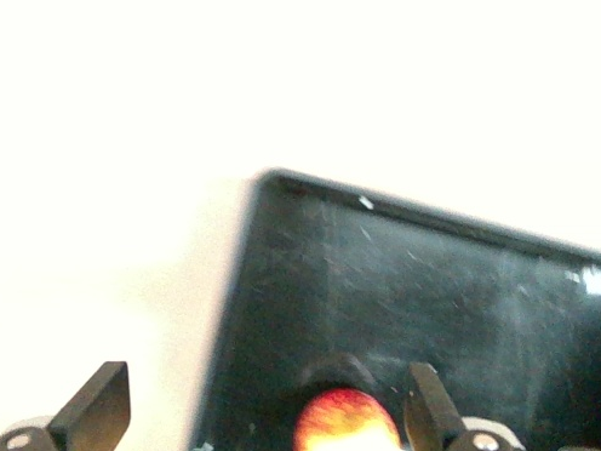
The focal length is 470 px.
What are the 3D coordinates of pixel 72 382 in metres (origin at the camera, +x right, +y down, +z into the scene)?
(-0.169, 0.116, 0.346)

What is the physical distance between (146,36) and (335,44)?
0.131 metres

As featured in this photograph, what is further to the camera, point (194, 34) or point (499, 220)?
point (499, 220)

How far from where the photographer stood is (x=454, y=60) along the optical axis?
0.327 meters

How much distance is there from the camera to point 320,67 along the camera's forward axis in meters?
0.325

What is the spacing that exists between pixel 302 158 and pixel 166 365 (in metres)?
0.181

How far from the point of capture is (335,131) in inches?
12.99

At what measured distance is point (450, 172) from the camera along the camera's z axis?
0.336 metres

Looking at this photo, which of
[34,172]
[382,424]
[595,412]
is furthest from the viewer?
[595,412]

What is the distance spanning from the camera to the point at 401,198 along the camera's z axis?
0.338 metres

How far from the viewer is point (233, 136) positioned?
328 millimetres

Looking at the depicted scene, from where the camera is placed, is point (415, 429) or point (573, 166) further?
point (573, 166)

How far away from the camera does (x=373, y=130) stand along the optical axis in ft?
1.085

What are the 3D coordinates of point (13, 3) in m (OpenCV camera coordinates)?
(-0.197, -0.153, 0.314)

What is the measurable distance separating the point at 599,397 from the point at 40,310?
422 millimetres

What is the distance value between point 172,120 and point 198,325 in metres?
0.148

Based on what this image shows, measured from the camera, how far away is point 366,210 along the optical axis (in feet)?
1.106
